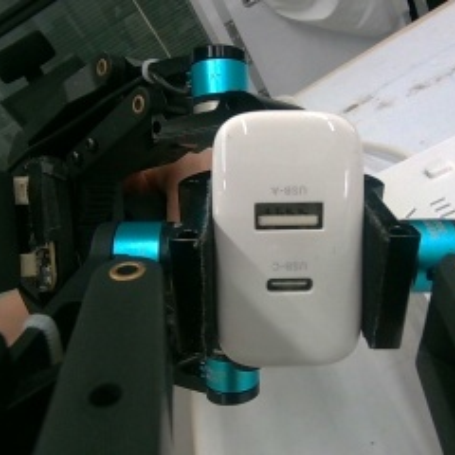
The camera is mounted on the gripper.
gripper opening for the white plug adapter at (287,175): 0.033m
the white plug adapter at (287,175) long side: 0.057m
